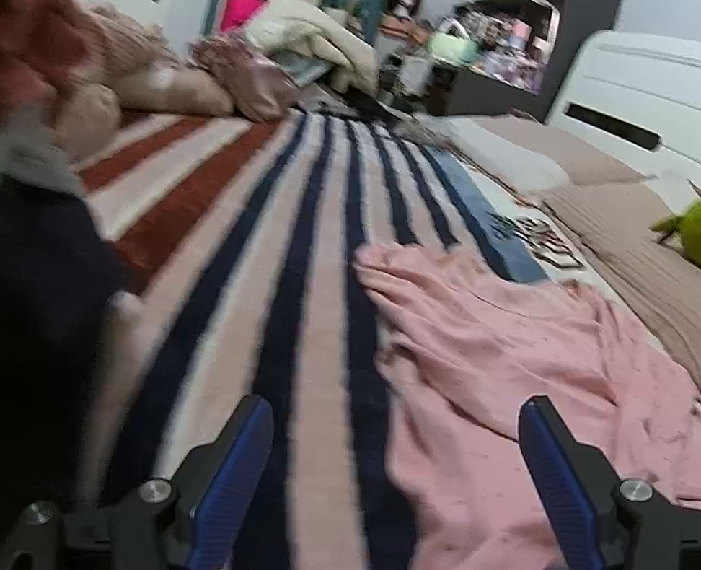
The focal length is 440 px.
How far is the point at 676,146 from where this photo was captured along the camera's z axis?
88.8 cm

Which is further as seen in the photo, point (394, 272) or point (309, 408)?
point (394, 272)

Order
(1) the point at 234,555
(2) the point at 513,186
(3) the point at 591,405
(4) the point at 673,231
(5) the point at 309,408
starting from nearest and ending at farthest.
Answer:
1. (1) the point at 234,555
2. (5) the point at 309,408
3. (3) the point at 591,405
4. (4) the point at 673,231
5. (2) the point at 513,186

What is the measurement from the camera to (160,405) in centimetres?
25.0

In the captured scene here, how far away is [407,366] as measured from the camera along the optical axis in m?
0.319

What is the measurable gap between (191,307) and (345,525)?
0.215m

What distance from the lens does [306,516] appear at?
0.688ft

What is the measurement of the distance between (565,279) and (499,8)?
88.50 inches

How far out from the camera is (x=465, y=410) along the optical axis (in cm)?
30.3

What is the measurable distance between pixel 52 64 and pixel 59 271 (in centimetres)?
12.6

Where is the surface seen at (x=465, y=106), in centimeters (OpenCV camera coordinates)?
(41.5, -66.5, 150.6)

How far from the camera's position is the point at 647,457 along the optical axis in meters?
0.280

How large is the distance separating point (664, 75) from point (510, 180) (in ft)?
2.095

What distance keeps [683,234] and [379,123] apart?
1122 millimetres

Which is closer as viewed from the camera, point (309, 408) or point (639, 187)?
point (309, 408)

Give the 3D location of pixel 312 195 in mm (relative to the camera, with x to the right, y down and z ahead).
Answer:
(-59, -135, 663)

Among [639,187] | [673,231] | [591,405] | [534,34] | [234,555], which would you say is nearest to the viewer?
[234,555]

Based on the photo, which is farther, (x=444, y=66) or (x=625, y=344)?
(x=444, y=66)

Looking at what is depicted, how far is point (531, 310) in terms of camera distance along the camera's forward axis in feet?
1.557

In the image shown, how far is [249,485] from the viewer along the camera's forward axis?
0.098 meters

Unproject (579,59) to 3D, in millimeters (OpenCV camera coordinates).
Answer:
(856, -875, 1369)

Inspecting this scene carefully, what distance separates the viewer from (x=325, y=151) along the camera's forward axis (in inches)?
36.35

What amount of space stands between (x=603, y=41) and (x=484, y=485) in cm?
164.6
